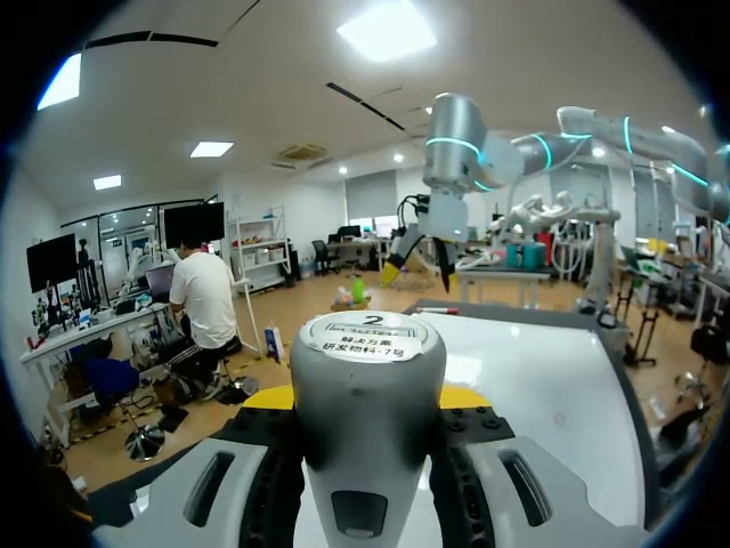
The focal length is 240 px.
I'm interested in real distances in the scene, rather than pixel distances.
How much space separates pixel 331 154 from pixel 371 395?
4.880 meters

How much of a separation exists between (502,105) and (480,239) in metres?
2.907

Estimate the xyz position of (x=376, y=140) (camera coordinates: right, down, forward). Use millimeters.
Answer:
(100, -2439, 3646)

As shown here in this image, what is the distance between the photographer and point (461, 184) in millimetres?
356

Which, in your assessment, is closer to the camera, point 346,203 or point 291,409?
point 291,409

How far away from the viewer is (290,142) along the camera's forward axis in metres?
3.251

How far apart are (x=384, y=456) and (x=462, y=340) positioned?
55.4 cm

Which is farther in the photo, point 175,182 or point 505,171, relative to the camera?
point 175,182

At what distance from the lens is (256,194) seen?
4.482 metres

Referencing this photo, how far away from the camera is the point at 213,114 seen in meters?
1.833

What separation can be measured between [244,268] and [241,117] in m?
2.866

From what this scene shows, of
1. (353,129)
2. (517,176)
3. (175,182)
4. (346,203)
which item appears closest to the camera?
(517,176)

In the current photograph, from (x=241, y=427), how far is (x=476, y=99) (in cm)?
336.1

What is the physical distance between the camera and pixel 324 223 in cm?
587.3

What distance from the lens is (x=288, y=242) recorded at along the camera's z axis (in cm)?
493.7

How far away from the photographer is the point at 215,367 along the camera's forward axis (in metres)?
1.349

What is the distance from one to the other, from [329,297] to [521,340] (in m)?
3.506

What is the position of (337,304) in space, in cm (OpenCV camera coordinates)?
(-40.6, 25.5, 285.8)

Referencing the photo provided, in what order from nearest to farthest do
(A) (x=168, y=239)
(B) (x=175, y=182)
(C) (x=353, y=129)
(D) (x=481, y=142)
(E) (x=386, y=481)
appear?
(E) (x=386, y=481), (D) (x=481, y=142), (A) (x=168, y=239), (C) (x=353, y=129), (B) (x=175, y=182)

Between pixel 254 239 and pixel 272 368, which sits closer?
pixel 272 368

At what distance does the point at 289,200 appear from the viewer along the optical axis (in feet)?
16.686

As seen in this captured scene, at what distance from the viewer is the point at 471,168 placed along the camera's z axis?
354 mm

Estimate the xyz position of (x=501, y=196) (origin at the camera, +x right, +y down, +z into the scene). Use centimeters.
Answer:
(265.0, -175.0, 419.0)
